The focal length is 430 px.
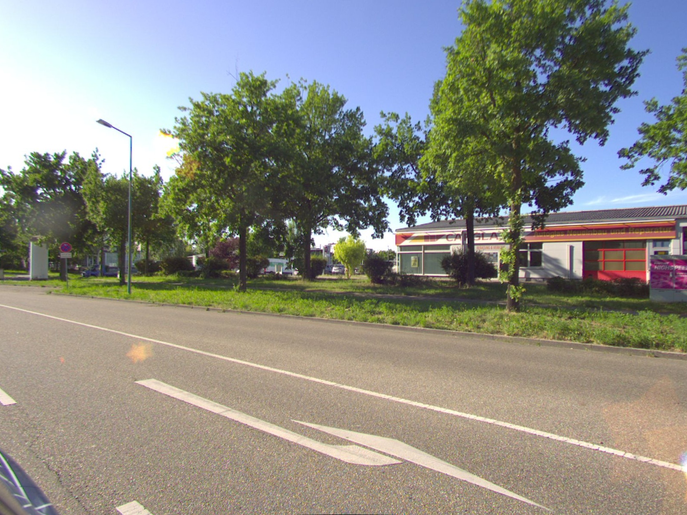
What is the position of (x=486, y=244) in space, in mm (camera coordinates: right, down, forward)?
(10786, -968, 32243)

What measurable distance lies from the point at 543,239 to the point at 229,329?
2526 centimetres

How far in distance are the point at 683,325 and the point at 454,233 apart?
2512cm

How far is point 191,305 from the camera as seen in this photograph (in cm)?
1747

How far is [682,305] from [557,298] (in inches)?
161

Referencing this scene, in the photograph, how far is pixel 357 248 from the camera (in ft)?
132

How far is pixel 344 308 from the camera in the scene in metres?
14.4

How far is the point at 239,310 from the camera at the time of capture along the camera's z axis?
15.5m

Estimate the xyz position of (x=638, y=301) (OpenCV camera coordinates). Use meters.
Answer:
(10.74, 1.58, 15.49)

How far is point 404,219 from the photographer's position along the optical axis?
2250 centimetres

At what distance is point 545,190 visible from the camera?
1890 cm

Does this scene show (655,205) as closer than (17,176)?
Yes

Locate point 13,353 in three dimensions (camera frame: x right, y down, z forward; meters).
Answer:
(-5.69, 1.62, 7.46)

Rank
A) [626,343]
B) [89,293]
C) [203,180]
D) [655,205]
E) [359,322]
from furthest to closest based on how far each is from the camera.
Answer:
[655,205] > [89,293] > [203,180] > [359,322] > [626,343]

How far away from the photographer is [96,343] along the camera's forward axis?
8.59 meters

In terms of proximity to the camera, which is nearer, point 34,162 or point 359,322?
point 359,322

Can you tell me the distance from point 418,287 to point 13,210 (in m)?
31.3

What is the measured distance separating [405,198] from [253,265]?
16205 millimetres

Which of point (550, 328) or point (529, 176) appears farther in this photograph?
point (529, 176)

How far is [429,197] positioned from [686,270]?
12.1 metres

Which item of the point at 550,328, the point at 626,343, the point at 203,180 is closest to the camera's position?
the point at 626,343

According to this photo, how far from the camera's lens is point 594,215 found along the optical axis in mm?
31120

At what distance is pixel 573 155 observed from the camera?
10.5 meters
